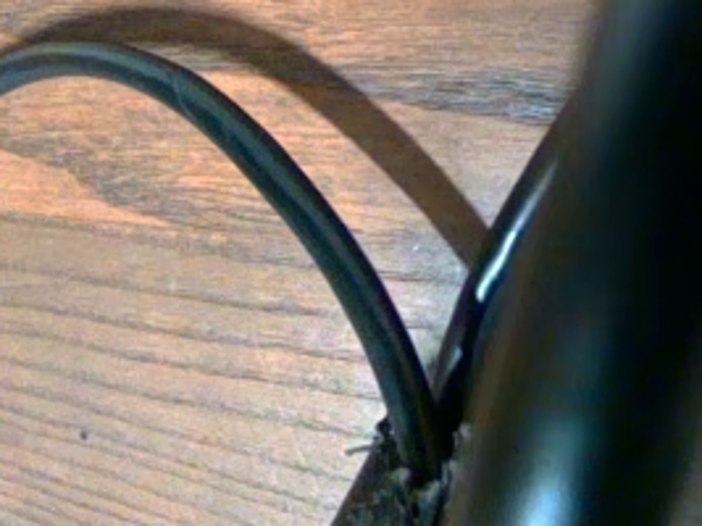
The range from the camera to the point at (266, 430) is 11.5 centimetres.
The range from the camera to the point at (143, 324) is 12.2 centimetres.
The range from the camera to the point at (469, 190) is 8.5 centimetres.
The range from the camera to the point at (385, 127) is 8.8 centimetres.
